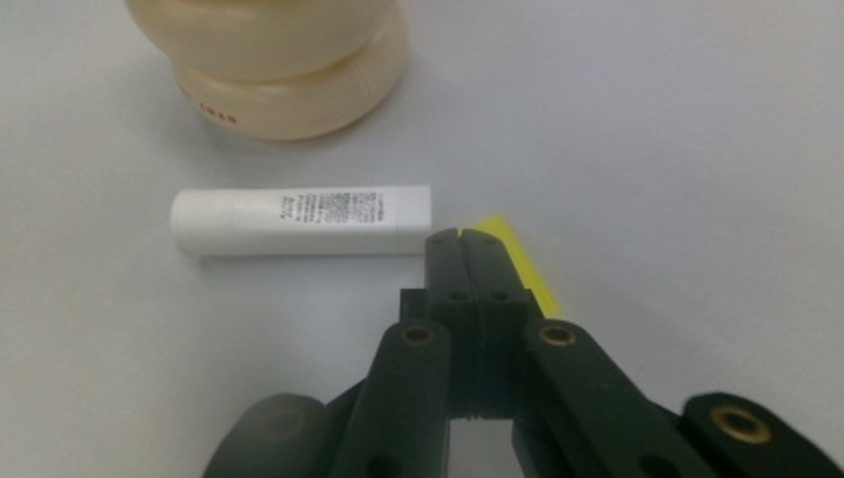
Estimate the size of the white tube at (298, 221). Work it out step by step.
Real size ≈ 8.6 cm
Opposite edges: (172, 221), (430, 221)
Size in pixels = 430 − 172 = 258 px
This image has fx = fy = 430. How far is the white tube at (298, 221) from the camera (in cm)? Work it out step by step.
Distance = focal length × real size / size in pixels = 430 × 8.6 / 258 = 14.3 cm
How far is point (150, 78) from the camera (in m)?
0.21
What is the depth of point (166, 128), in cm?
19.2
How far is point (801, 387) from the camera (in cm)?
13.5
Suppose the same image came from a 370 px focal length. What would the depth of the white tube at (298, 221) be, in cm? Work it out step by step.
Distance = focal length × real size / size in pixels = 370 × 8.6 / 258 = 12.3 cm
